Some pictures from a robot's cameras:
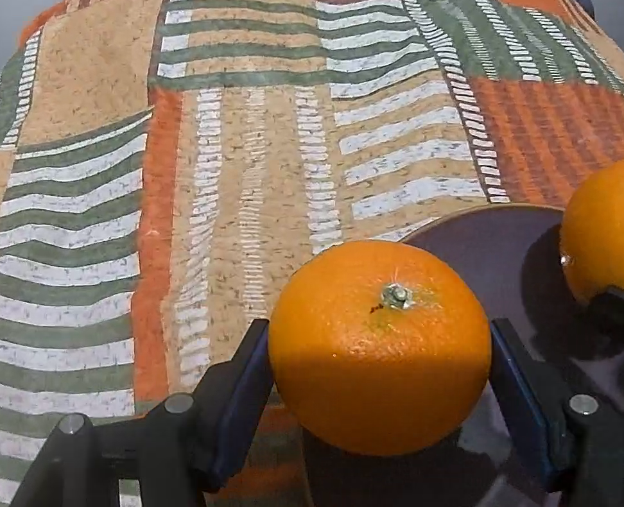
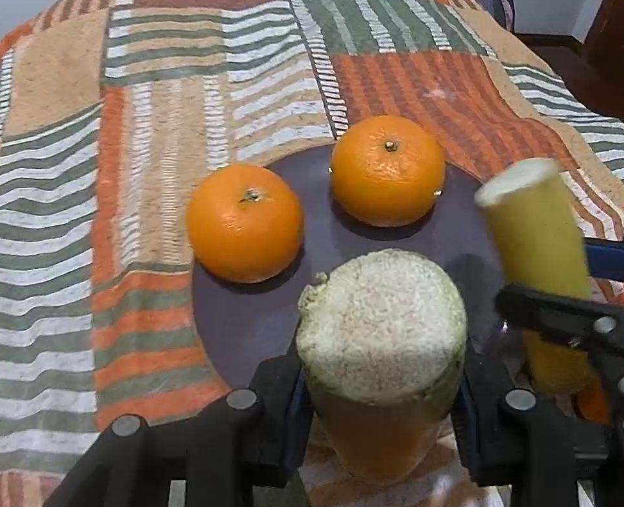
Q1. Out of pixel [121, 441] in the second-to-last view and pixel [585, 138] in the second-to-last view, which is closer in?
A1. pixel [121, 441] in the second-to-last view

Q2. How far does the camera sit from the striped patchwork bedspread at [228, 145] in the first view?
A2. 8.8 inches

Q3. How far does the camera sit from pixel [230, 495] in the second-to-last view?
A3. 4.8 inches

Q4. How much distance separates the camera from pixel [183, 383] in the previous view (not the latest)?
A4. 5.8 inches

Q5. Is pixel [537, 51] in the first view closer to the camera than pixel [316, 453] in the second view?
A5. nope

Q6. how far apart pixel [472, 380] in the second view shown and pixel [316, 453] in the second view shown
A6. 4.4 inches

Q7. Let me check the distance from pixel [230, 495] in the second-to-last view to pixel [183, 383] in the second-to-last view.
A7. 1.9 inches

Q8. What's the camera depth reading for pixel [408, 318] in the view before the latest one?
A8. 3.6 inches

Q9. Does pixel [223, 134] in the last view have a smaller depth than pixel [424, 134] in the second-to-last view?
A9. nope

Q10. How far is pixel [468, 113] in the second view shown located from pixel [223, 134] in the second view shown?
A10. 7.9 inches

